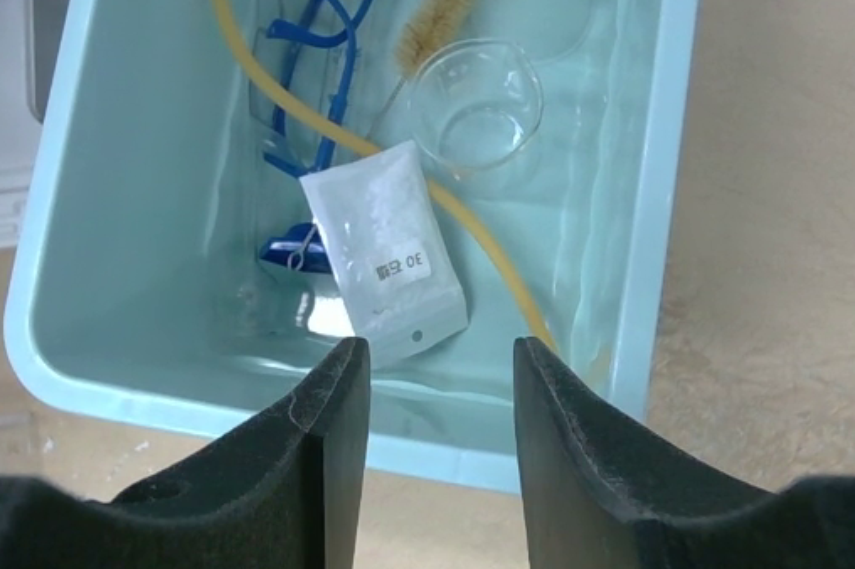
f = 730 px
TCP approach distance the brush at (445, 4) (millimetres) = 270
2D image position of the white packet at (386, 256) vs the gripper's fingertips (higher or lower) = higher
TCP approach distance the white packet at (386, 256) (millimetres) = 136
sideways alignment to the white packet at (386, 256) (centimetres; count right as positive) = -3
